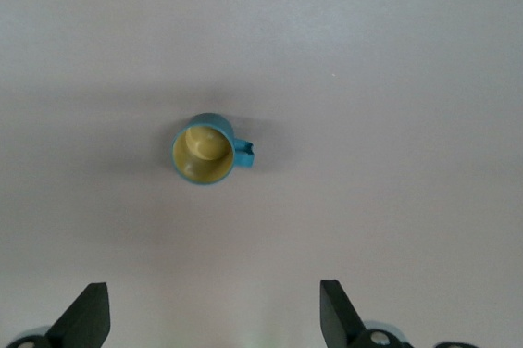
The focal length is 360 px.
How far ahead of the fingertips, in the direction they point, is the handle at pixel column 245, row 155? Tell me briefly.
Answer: Looks like 31.4 cm.
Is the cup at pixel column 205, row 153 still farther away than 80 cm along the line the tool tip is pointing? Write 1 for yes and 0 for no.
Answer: 0
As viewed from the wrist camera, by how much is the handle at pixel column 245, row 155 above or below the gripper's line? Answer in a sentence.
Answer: Go 2.5 cm up.
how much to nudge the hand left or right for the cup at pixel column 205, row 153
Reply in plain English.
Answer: For the cup at pixel column 205, row 153: 3.5 cm to the left.
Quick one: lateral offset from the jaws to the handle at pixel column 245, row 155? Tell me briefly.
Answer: Looks like 2.3 cm to the right.
